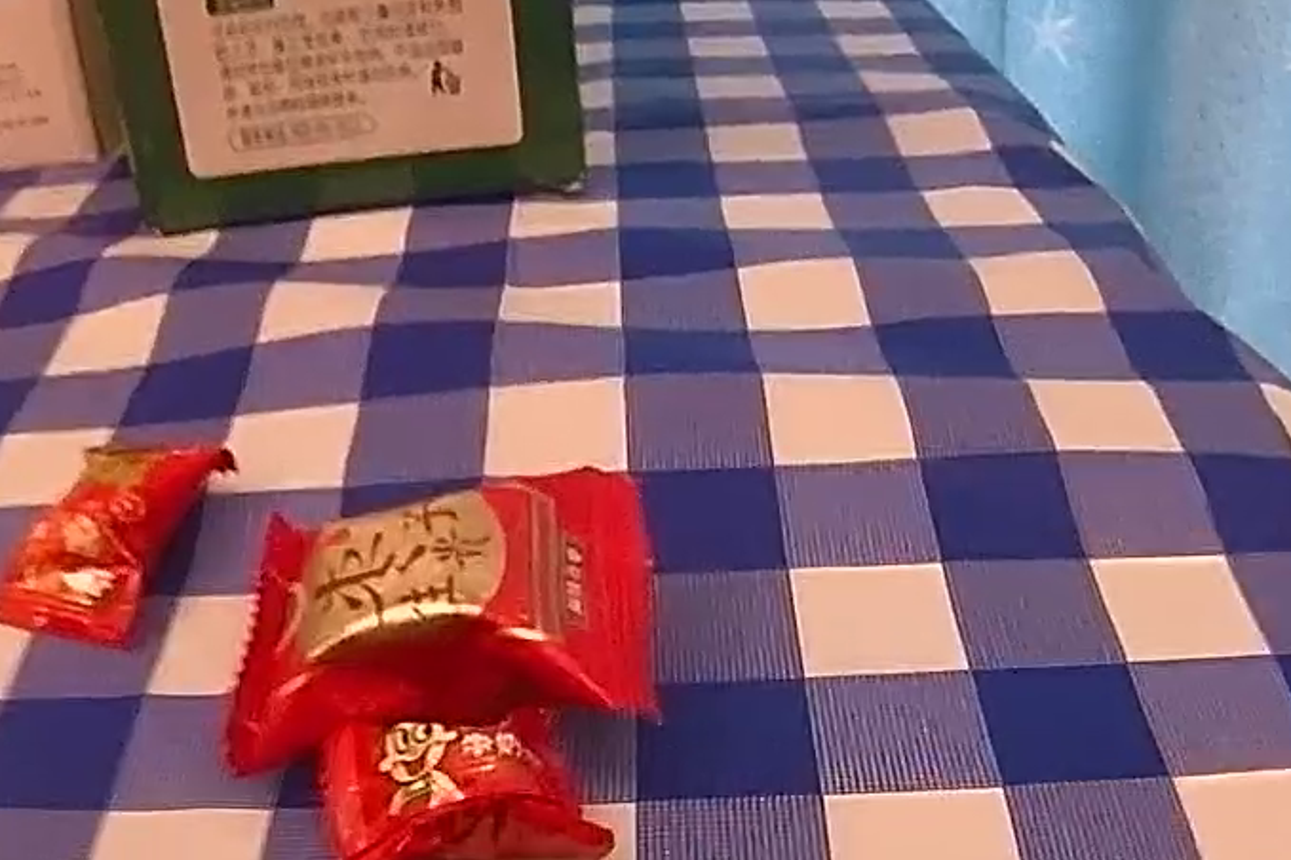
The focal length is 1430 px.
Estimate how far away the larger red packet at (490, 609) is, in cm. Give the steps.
True size ≈ 6.4 cm
Edge pixels: (247, 644), (648, 587)
Apparent size = √((648 - 247)² + (644 - 587)²) = 405 px
Distance from the camera = focal length × true size / apparent size = 1430 × 6.4 / 405 = 22.6 cm
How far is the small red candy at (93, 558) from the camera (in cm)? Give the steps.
True size ≈ 4.1 cm
Edge pixels: (49, 632), (161, 448)
Apparent size = √((161 - 49)² + (632 - 448)²) = 215 px
Distance from the camera = focal length × true size / apparent size = 1430 × 4.1 / 215 = 27.3 cm
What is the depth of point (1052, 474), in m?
0.26
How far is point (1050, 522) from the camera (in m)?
0.25
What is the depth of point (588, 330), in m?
0.31
